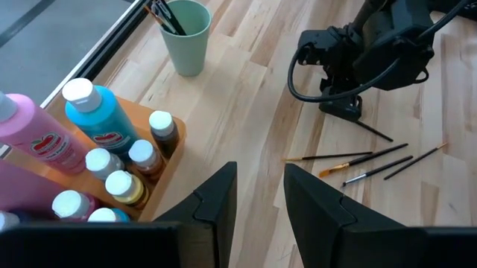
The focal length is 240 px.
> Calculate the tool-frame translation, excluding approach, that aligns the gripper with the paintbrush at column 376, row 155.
Shift 225 mm to the right and 117 mm down.
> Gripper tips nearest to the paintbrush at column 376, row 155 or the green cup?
That's the green cup.
